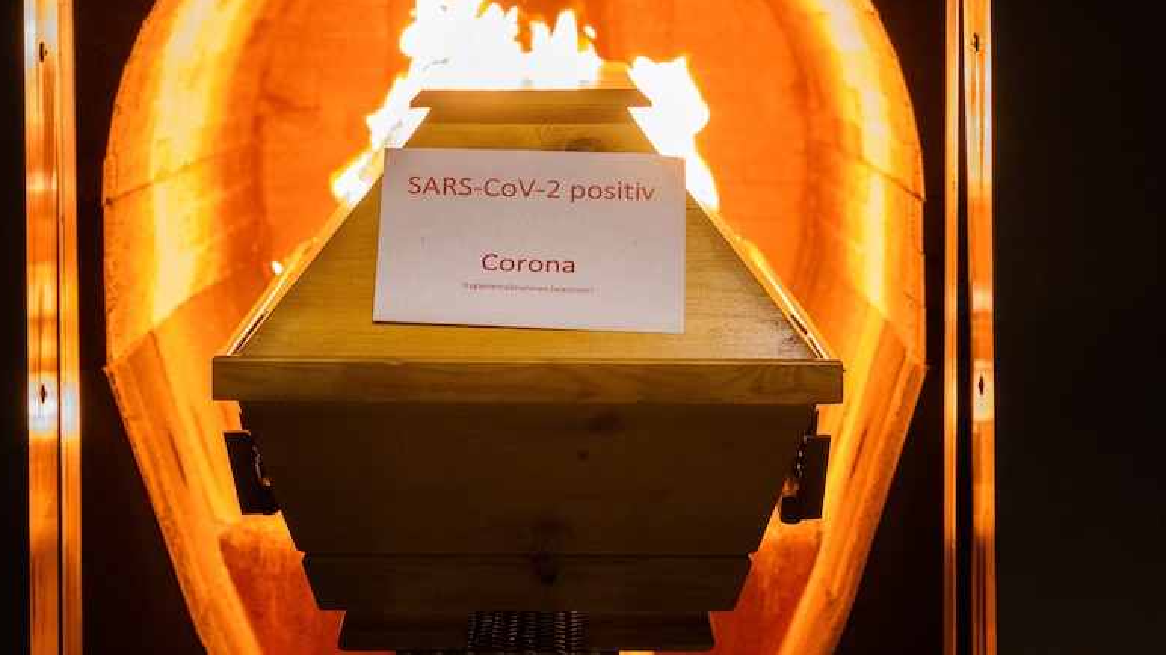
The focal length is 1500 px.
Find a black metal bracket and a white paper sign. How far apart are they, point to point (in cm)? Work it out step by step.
Black metal bracket: at (807, 479), depth: about 152.9 cm
White paper sign: at (533, 239), depth: about 150.9 cm
Difference across the image: about 37.1 cm
Depth difference = 152.9 - 150.9 = 2.0 cm
Total distance = sqrt(difference across the image^2 + depth difference^2) = sqrt(37.1^2 + 2.0^2) = 37.2 cm
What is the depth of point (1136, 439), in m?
1.742
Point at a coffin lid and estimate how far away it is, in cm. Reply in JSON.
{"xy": [517, 359], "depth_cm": 145.0}
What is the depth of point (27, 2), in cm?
169.9
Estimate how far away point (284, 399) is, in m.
1.446
